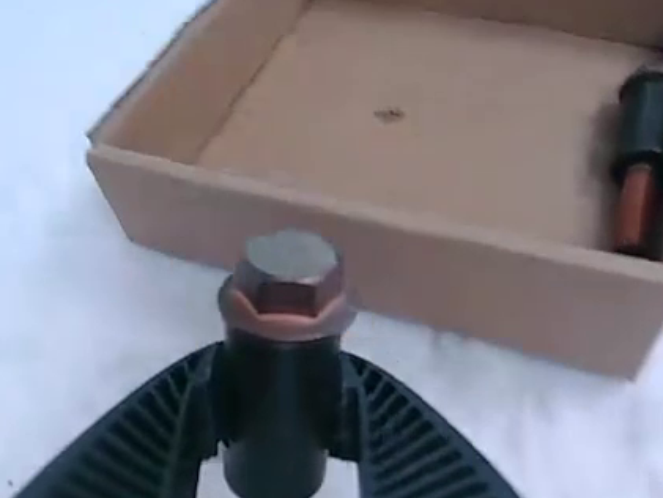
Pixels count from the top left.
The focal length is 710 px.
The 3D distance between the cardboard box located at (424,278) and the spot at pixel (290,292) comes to 8.0 cm.
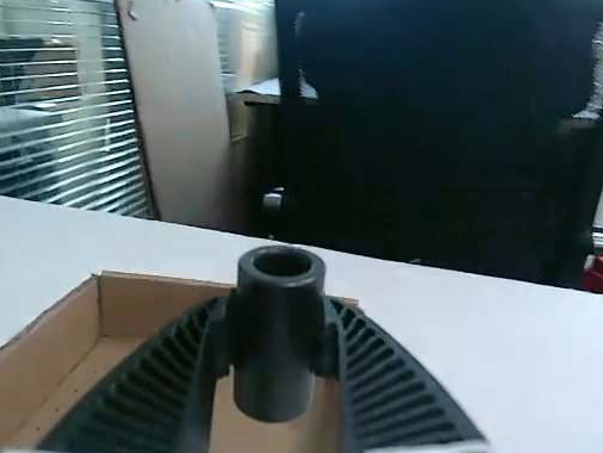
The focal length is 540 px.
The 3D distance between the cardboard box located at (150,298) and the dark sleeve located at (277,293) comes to 21.3 cm.
